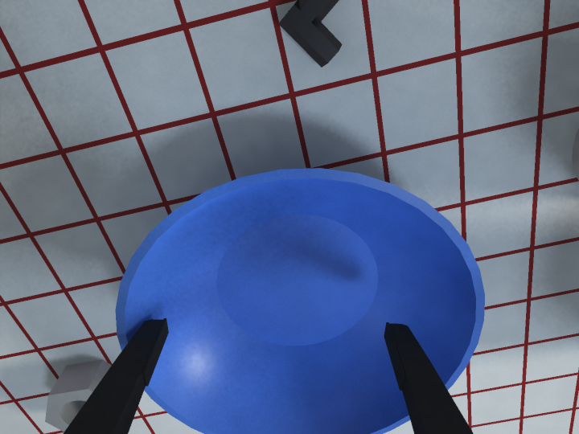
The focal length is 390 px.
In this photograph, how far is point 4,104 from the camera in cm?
13.3

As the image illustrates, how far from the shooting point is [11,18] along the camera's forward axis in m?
0.121

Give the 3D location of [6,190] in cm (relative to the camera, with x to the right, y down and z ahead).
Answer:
(-10.7, -1.0, 14.7)

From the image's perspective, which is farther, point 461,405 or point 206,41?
point 461,405

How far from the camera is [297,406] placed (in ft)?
0.575

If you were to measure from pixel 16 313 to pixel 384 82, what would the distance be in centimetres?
18.2

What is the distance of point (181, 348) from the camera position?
16.0cm

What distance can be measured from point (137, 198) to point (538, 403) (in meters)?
0.229

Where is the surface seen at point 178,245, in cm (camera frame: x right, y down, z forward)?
(-3.9, 1.0, 13.7)

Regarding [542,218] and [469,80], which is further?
[542,218]

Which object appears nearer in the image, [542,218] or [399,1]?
[399,1]

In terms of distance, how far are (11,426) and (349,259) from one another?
201 millimetres

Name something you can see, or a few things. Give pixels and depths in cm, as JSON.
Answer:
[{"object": "bowl", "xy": [299, 302], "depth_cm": 17.0}, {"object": "nut", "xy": [73, 389], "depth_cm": 17.3}]

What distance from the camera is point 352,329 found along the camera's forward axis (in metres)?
0.178

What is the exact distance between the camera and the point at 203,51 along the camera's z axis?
127 millimetres

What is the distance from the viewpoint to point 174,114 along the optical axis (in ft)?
0.447

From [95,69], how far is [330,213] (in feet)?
0.310

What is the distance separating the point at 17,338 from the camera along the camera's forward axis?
180 millimetres
